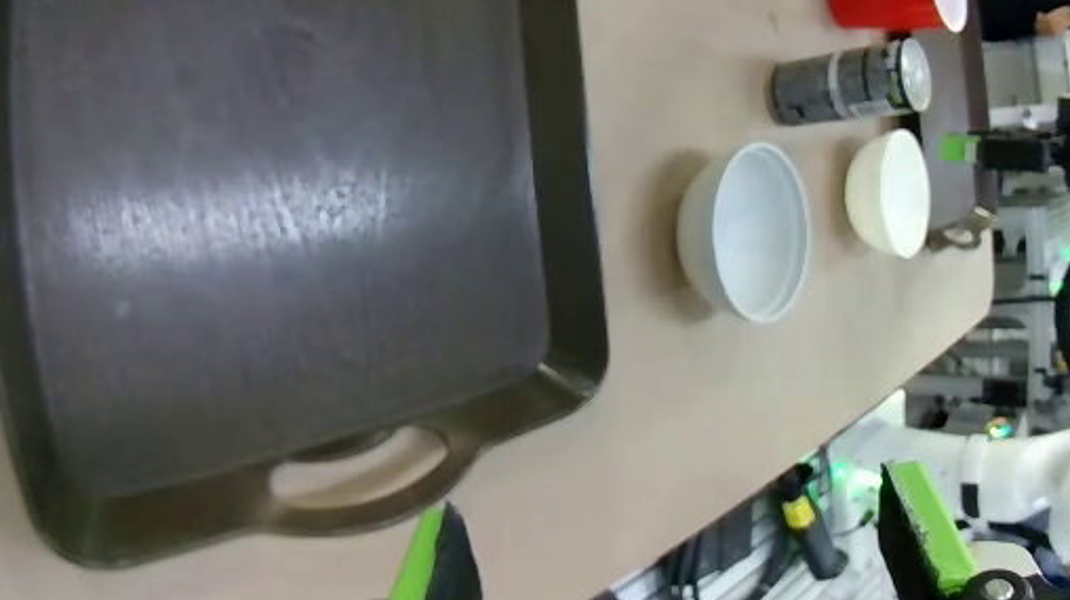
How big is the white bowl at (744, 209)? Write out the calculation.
Actual size ≈ 10.5 cm
Opposite edges: (743, 148), (743, 316)
Size in the image = 316 - 148 = 168 px
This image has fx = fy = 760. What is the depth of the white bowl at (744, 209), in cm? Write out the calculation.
Depth = focal length × actual size / size in the image = 760 × 10.5 / 168 = 47.5 cm
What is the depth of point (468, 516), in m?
0.364
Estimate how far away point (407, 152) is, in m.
0.340
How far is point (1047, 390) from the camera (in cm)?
197.1
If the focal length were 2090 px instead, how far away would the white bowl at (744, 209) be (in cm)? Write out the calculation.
Depth = focal length × actual size / size in the image = 2090 × 10.5 / 168 = 130.6 cm
